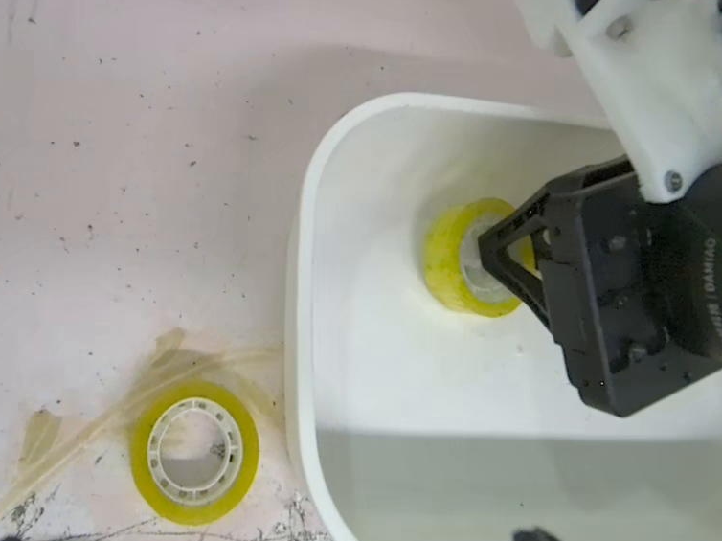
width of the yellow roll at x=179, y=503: 5 centimeters.
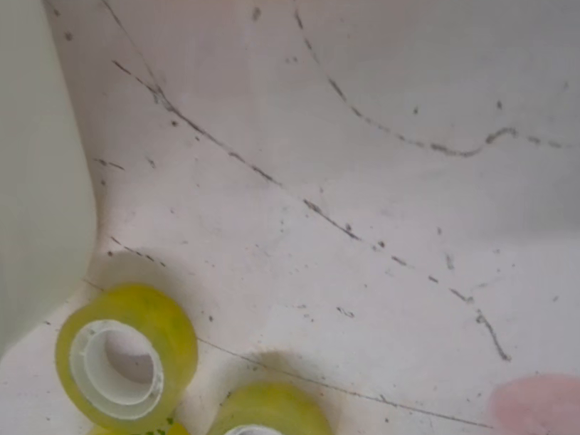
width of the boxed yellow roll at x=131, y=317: 5 centimeters.
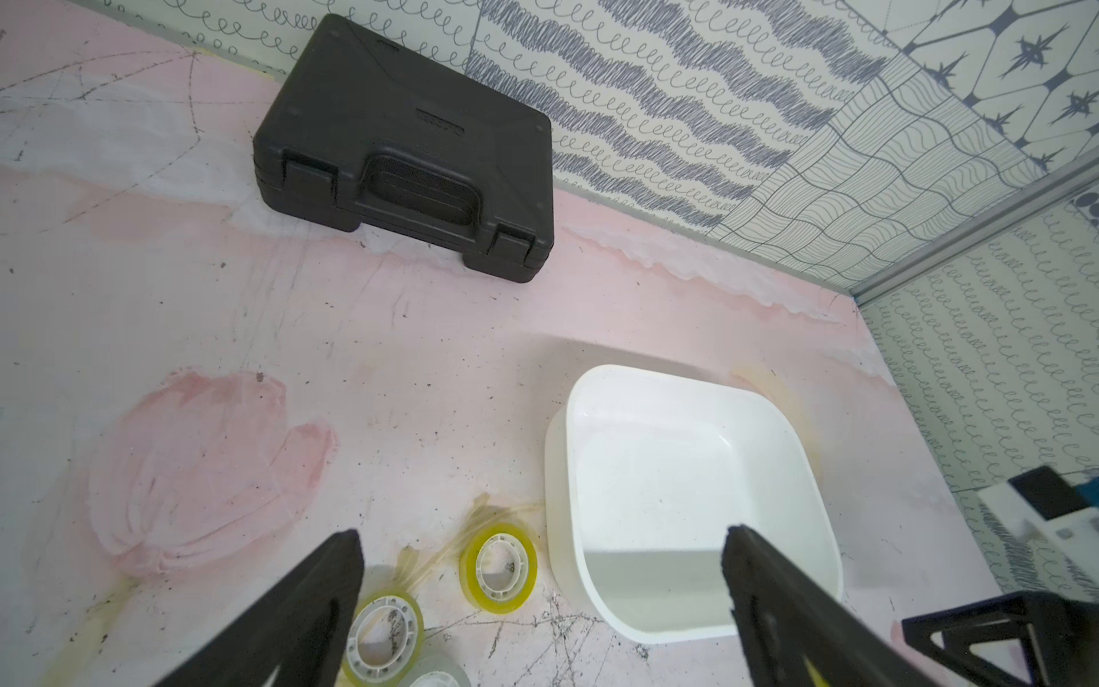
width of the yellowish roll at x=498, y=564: 5 centimeters.
